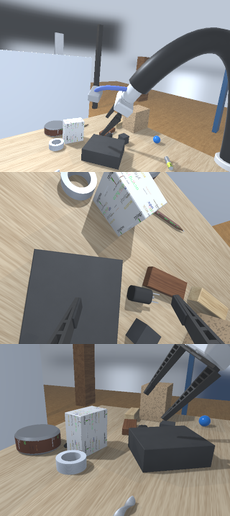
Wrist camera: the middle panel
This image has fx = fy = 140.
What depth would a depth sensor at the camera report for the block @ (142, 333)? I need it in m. 0.186
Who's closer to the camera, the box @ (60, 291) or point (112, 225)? box @ (60, 291)
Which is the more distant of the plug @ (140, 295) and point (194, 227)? point (194, 227)
